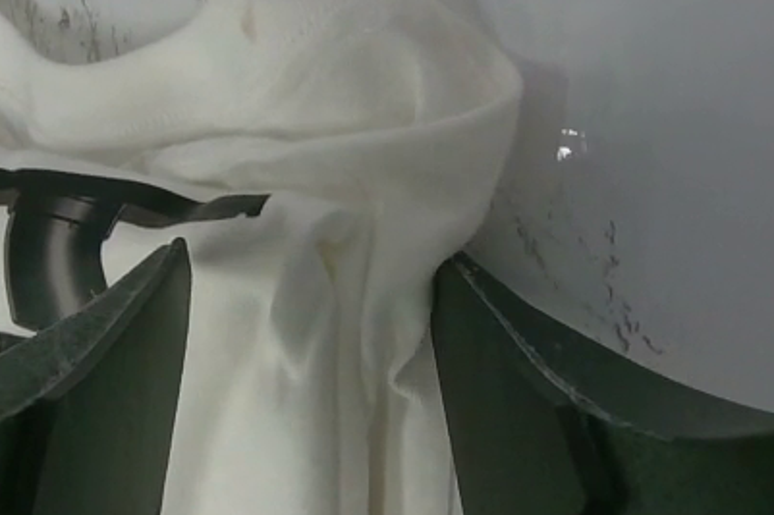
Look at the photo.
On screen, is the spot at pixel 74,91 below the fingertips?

no

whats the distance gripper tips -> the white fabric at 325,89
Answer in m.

0.035

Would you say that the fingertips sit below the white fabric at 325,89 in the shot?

yes

